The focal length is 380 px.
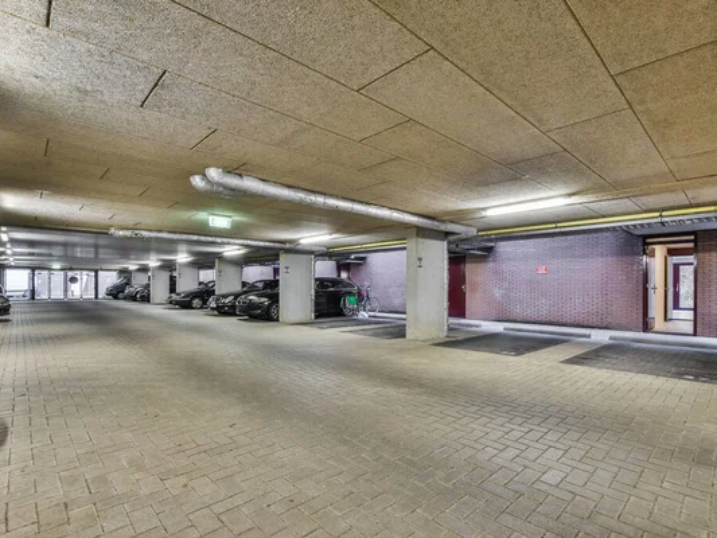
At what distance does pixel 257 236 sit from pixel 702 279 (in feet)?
39.2

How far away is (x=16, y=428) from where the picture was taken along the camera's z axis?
3674 mm

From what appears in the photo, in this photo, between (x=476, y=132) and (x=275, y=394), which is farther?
(x=275, y=394)

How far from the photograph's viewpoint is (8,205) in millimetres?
7575

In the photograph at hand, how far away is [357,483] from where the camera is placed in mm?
2585

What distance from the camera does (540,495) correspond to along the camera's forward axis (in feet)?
7.95

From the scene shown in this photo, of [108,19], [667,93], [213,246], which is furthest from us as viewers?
[213,246]

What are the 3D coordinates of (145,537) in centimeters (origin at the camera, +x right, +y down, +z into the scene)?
(-111, 141, 206)

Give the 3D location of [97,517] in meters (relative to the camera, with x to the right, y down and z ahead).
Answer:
(-1.49, 1.42, 2.26)

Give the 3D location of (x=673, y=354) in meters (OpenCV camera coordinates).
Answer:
(6.07, 1.64, 7.11)

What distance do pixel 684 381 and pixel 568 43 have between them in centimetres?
524

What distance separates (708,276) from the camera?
8.81 m

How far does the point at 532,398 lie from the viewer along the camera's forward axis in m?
4.45

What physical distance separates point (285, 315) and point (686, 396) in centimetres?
1096

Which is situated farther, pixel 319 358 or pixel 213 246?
pixel 213 246

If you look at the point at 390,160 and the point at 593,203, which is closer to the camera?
the point at 390,160

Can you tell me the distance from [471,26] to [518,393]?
13.4ft

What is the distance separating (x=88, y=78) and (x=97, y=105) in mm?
470

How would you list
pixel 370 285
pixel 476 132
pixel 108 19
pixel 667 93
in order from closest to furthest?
1. pixel 108 19
2. pixel 667 93
3. pixel 476 132
4. pixel 370 285

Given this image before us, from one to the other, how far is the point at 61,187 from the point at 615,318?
12892mm

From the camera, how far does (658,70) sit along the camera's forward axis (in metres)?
2.54

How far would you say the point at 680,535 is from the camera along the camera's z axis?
1.98 meters

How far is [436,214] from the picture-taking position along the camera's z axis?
818 centimetres
